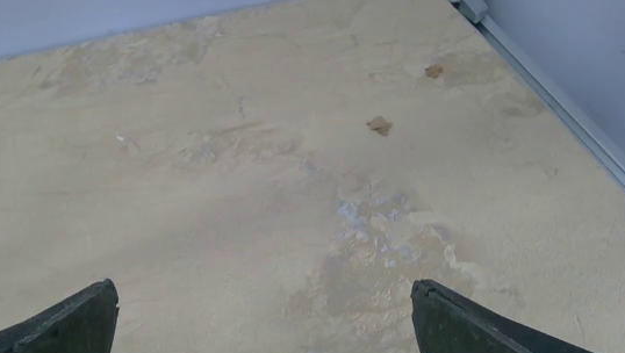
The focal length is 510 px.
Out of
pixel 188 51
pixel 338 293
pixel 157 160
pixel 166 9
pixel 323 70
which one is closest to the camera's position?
pixel 338 293

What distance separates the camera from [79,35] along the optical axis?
471 mm

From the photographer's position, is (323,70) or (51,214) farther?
(323,70)

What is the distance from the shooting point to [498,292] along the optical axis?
258mm

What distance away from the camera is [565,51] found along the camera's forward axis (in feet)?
1.361

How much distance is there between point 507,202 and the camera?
0.300 m

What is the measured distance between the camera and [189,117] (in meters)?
0.365

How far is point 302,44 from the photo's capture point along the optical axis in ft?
1.402

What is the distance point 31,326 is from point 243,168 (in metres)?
0.230

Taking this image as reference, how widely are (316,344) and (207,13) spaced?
362 millimetres

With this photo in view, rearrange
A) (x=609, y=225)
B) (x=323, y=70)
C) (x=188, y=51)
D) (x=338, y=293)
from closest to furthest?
(x=338, y=293)
(x=609, y=225)
(x=323, y=70)
(x=188, y=51)

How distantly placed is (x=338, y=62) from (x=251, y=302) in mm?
221

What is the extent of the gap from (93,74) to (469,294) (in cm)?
33.5

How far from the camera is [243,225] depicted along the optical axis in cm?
29.3

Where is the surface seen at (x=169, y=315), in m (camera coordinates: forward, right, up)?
(0.252, -0.074, -0.072)

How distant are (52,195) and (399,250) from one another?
221 mm

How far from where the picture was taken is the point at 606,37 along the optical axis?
37.2 centimetres

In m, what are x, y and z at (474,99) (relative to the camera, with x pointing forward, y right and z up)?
(0.368, 0.113, 0.054)

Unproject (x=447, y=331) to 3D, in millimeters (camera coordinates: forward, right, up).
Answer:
(124, 33, -38)

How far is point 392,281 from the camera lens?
10.37 inches

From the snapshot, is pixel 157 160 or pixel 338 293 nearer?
pixel 338 293

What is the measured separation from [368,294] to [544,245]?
99 mm

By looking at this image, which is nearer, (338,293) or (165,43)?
(338,293)
